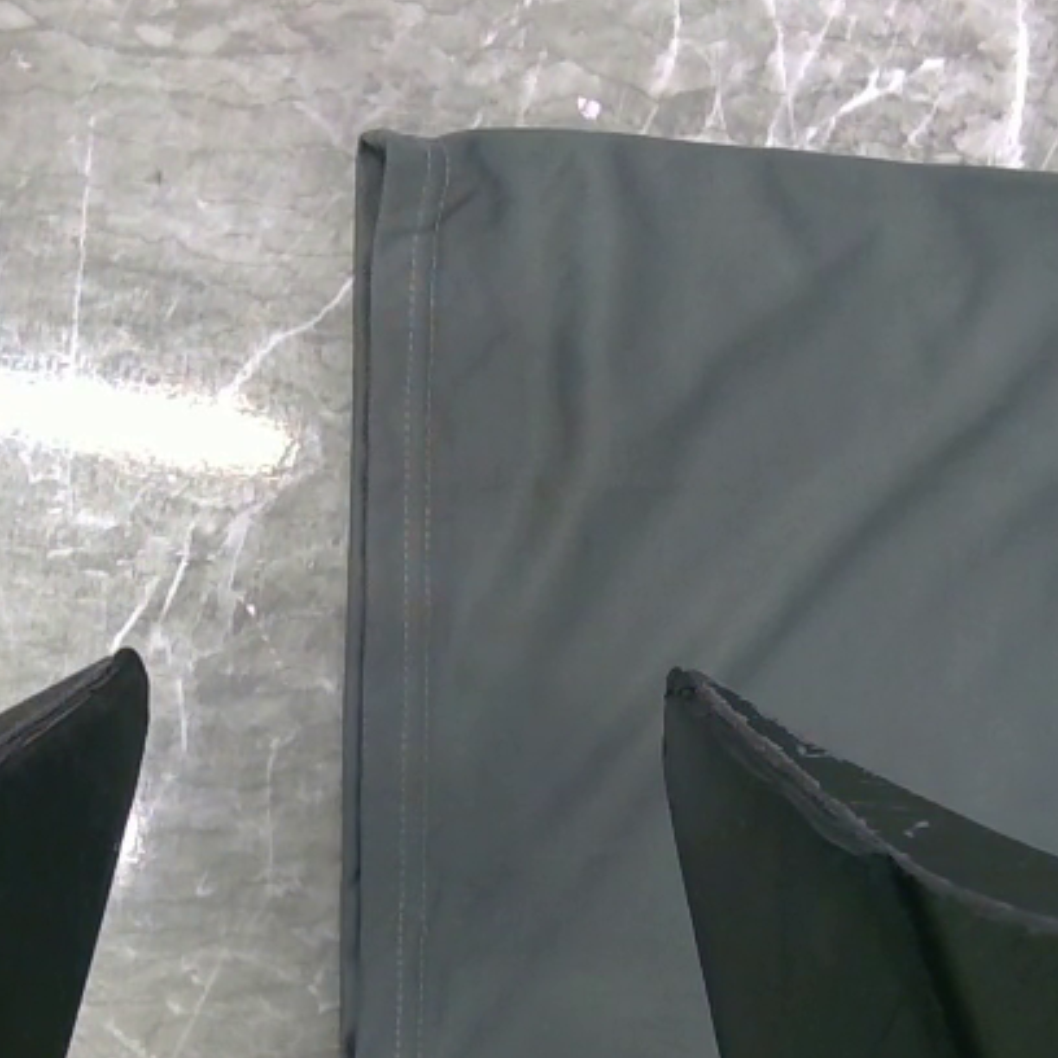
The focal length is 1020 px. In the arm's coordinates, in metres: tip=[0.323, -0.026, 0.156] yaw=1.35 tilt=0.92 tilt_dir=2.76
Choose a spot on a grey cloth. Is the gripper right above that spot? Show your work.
Grey cloth: pixel (898, 449)
Spot straight below the gripper: (316, 640)
Gap right in the picture: about 0.185 m
Gap up in the picture: about 0.063 m
Picture right, in the arm's axes = (cos(yaw), sin(yaw)) = (cos(1.35), sin(1.35)) = (0.219, 0.976)
Picture up, in the arm's axes = (-sin(yaw), cos(yaw)) = (-0.976, 0.219)
Move = gap right * picture right + gap up * picture up = 0.185 * (0.219, 0.976) + 0.063 * (-0.976, 0.219) = (-0.021, 0.194) m
New position = tip + move = (0.323, -0.026) + (-0.021, 0.194) = (0.302, 0.168) m
Distance to move = sqrt((-0.021)^2 + 0.194^2) = 0.195 m
Lined up (within 0.02 m)? 0.195 >= 0.02, so no
